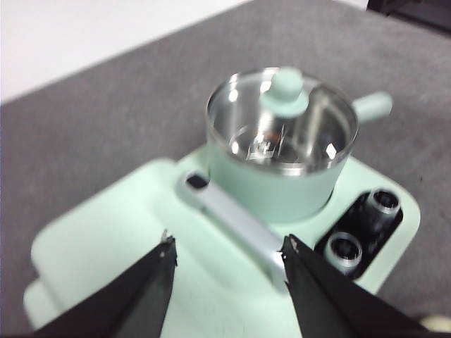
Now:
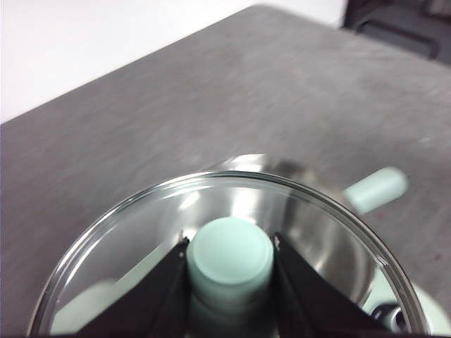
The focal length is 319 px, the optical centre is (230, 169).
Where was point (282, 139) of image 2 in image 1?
hidden
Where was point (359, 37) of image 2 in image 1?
[376, 15]
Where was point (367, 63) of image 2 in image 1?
[381, 36]
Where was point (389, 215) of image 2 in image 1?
[384, 148]
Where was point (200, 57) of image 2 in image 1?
[233, 28]
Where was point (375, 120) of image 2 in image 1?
[382, 80]
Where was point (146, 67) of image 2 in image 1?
[188, 34]
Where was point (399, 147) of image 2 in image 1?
[401, 101]
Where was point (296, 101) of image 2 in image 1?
[314, 64]
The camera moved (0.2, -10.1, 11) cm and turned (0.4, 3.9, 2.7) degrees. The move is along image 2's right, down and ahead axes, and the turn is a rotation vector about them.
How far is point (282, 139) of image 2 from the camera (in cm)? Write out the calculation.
Same point in image 1: hidden, so can't triangulate
Depth by eye: about 51.5 cm
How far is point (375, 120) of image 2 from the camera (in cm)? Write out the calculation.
Same point in image 1: (382, 80)
Lens distortion: small
Without the rotation = (382, 80) rotated by (-0.4, -3.9, -2.7) degrees = (352, 79)
Shift in y = 79 - 120 = -41 px
Pixels from centre = 79 - 169 = -90 px
Depth = (focal length * move down - pixels from centre * move ahead) / shift = (319 * (-10.1) - (-90) * 11) / (-41) = (-3221.9 - (-990)) / (-41) = -2231.9 / (-41) = 54.4 cm
